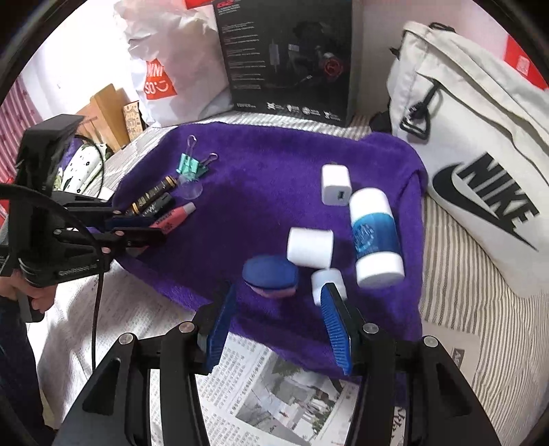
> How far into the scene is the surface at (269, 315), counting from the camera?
Around 148 millimeters.
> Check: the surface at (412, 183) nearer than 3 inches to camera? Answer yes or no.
No.
